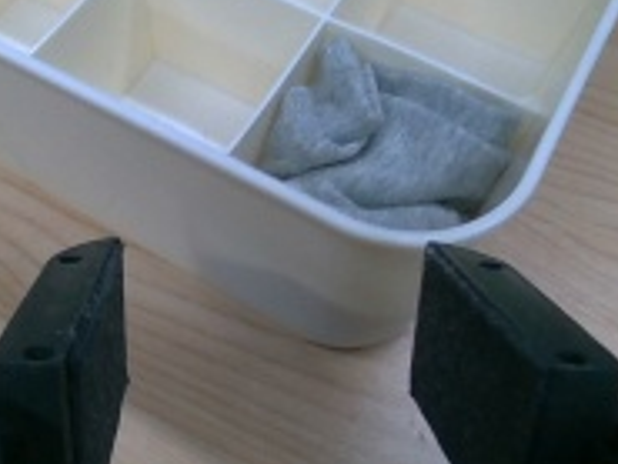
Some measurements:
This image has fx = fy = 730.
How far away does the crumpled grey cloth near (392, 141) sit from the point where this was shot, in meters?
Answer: Its depth is about 0.202 meters.
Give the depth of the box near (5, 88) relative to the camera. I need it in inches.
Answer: Around 6.0 inches.
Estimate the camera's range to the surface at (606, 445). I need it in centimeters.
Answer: Close to 7.6 centimeters.
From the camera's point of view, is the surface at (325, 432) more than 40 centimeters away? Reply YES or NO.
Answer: NO
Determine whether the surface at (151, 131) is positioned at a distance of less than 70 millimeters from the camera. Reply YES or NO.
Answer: NO
